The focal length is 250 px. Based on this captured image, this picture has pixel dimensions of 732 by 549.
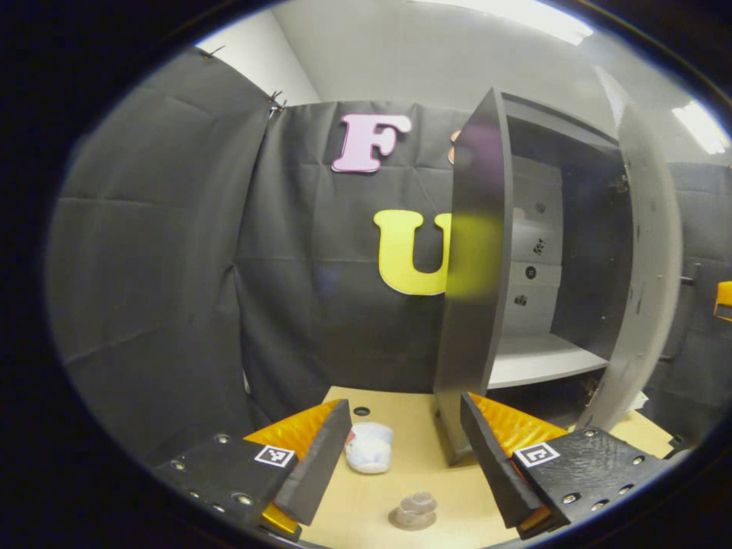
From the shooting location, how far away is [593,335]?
476 mm

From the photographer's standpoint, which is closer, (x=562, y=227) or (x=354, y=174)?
(x=562, y=227)

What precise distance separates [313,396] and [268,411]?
354 millimetres

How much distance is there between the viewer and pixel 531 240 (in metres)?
0.696

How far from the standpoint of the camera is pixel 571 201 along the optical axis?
60.4cm

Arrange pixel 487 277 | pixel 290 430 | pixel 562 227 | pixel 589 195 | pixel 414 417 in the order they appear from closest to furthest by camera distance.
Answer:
pixel 290 430 → pixel 487 277 → pixel 589 195 → pixel 562 227 → pixel 414 417

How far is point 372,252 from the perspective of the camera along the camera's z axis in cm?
97.4

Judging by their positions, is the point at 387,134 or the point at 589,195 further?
the point at 387,134

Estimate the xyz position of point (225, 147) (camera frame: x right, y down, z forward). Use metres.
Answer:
(-0.616, -0.590, 0.760)

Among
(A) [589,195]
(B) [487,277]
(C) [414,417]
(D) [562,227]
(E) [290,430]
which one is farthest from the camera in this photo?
(C) [414,417]

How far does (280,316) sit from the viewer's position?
102.0cm

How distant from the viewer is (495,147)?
38.4 cm

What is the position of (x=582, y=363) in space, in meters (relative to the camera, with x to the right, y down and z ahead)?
(0.584, 0.285, 0.429)

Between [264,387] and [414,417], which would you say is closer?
[414,417]

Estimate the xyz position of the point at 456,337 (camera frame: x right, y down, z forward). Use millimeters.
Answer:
(244, 198, 613)

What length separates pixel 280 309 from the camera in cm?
102.0

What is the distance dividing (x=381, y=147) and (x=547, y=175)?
717 millimetres

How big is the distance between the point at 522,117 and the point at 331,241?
0.832m

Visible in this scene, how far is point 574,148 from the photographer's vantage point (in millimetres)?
389

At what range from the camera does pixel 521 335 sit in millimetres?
730

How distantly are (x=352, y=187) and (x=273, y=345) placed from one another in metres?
0.866

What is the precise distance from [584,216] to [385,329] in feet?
2.987

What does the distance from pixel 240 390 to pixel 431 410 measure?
853mm
